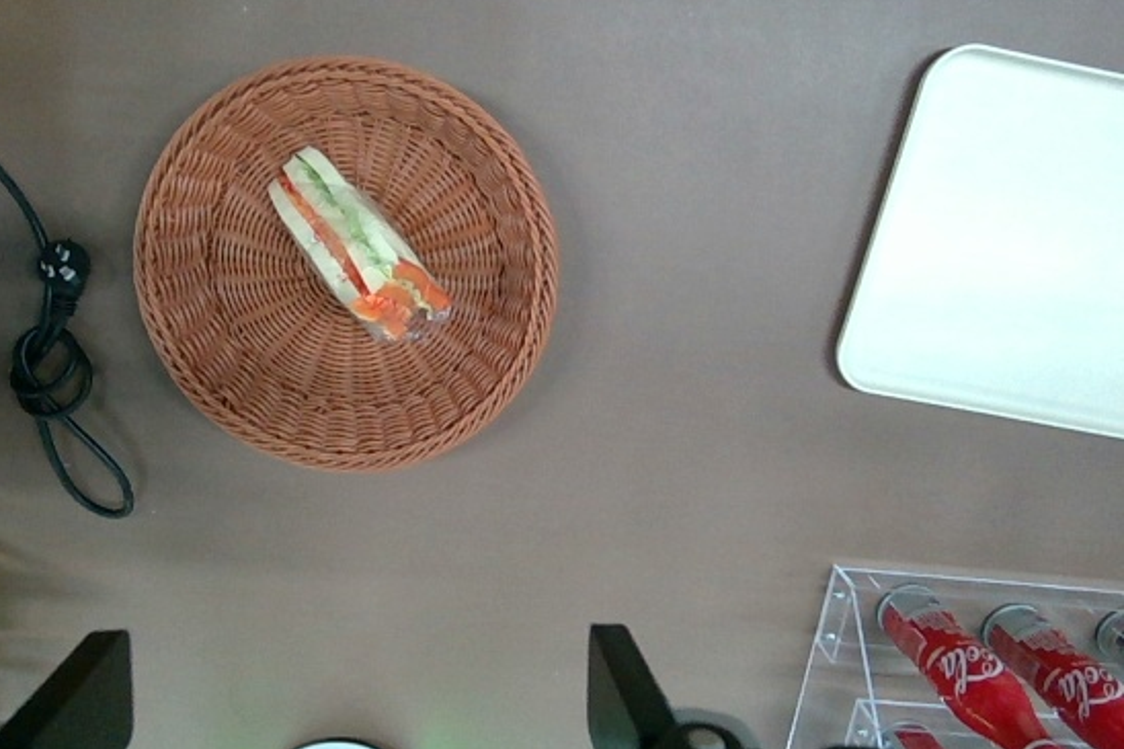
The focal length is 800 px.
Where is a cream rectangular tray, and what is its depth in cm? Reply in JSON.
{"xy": [1001, 253], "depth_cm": 60.4}
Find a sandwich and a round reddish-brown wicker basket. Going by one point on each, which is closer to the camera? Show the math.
Sandwich: at (355, 243), depth: about 49.4 cm
Round reddish-brown wicker basket: at (245, 356), depth: about 60.3 cm
Compare the depths: 49.4 < 60.3
Closer: sandwich
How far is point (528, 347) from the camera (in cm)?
56.5
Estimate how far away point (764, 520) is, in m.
0.66
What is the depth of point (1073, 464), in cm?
65.3
